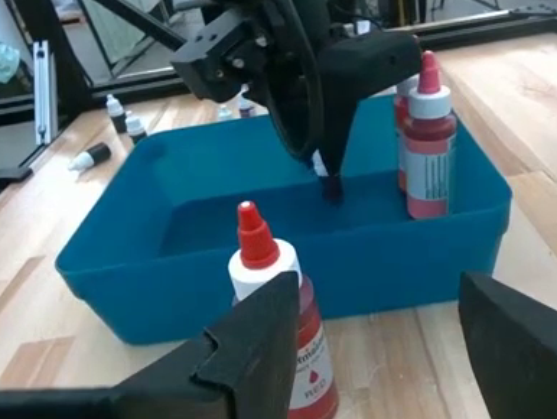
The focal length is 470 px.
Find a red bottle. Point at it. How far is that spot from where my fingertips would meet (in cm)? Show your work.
Where the fingertips would meet: at (377, 287), depth: about 10.9 cm
Red bottle: at (430, 127), depth: about 30.4 cm
Forward = object depth - fingertip depth = 30.4 - 10.9 = 19.5 cm
Right of the fingertips: about 5.3 cm
Down from the fingertips: about -7.0 cm
Distance = sqrt(forward^2 + right^2 + down^2) = sqrt(19.5^2 + 5.3^2 + (-7.0)^2) = 21.4 cm
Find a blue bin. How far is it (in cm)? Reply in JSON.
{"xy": [152, 246], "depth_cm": 36.6}
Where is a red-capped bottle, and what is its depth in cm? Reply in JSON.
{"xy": [264, 257], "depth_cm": 17.3}
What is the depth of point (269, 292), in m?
0.093
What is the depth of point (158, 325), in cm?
27.5
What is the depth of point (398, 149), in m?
0.361
